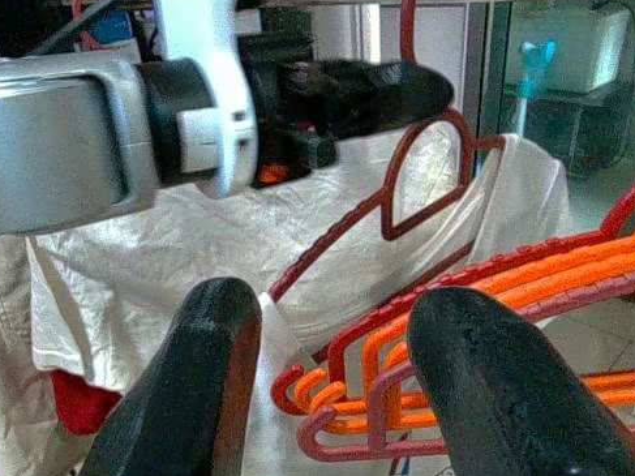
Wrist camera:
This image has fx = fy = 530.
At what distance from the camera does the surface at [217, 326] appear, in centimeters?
approx. 7.8 centimeters
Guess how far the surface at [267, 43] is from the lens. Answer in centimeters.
approx. 21.2 centimeters
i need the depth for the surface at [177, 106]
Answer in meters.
approx. 0.189 meters
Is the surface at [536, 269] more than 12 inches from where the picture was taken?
no
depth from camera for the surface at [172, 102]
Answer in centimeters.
approx. 18.8 centimeters
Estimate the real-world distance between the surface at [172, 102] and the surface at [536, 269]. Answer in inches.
approx. 5.6 inches
